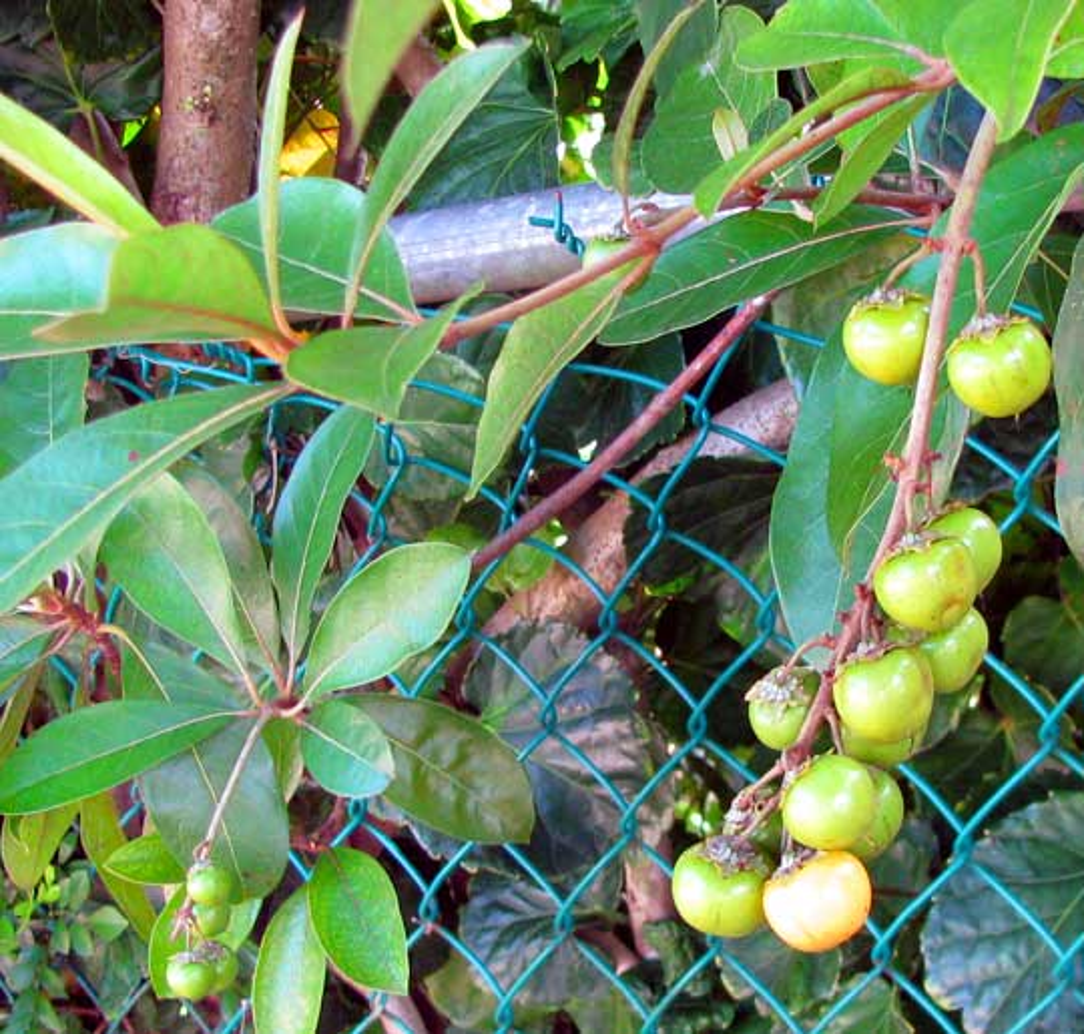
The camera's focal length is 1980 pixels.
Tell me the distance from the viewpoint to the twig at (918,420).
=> 57.8 centimetres
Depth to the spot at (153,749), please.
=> 82.5 centimetres
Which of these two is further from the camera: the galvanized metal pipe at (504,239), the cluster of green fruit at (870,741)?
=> The galvanized metal pipe
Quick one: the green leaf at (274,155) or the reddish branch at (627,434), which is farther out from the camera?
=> The reddish branch
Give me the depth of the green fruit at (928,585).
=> 57.7 centimetres
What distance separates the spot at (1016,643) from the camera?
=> 112.6 centimetres
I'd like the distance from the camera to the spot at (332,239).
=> 69.5 centimetres
